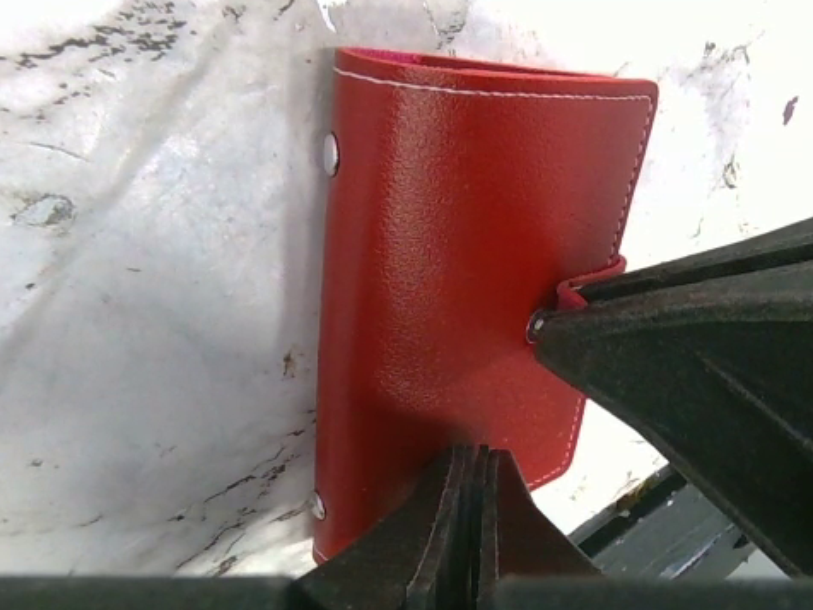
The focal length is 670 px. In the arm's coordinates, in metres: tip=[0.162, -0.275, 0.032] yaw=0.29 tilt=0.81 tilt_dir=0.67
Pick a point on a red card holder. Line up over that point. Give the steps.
Red card holder: pixel (485, 178)
Going straight down, the gripper lands at: (418, 421)
Error right in the picture ≈ 0.005 m
Error up in the picture ≈ 0.062 m
Picture right, in the arm's axes = (cos(yaw), sin(yaw)) = (cos(0.29), sin(0.29)) = (0.958, 0.286)
Picture up, in the arm's axes = (-sin(yaw), cos(yaw)) = (-0.286, 0.958)
Move = error right × picture right + error up × picture up = 0.005 × (0.958, 0.286) + 0.062 × (-0.286, 0.958) = (-0.013, 0.061) m
Goal = tip + move = (0.162, -0.275) + (-0.013, 0.061) = (0.149, -0.214) m
Distance to move = √((-0.013)² + 0.061²) = 0.062 m
Already lined up (within 0.02 m)? 0.062 ≥ 0.02, so no
